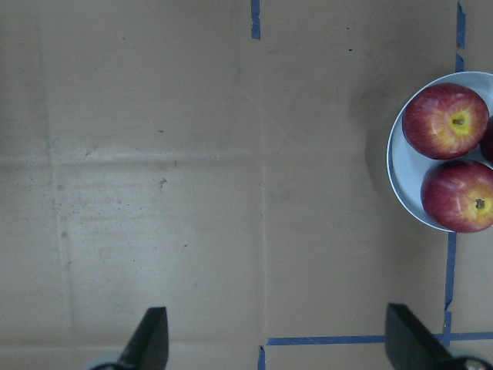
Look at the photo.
In 3D, how far are the fingertips from the apple at column 445, row 117? No need to be exact.
Approximately 29 centimetres
